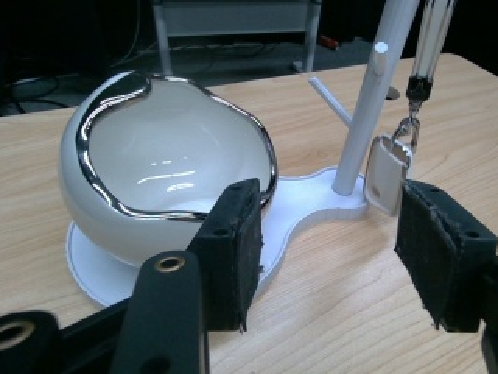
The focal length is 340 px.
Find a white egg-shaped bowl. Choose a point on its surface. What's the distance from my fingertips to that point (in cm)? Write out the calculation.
Where the fingertips would meet: at (327, 209), depth ≈ 11.4 cm
White egg-shaped bowl: at (162, 144), depth ≈ 26.1 cm
Forward = object depth - fingertip depth = 26.1 - 11.4 = 14.7 cm
Right of the fingertips ≈ -11.5 cm
Down from the fingertips ≈ -4.1 cm
Total distance = sqrt(forward^2 + right^2 + down^2) = sqrt(14.7^2 + (-11.5)^2 + (-4.1)^2) = 19.1 cm
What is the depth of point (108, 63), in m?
1.327
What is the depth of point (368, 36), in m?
2.433
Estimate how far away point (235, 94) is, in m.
0.447
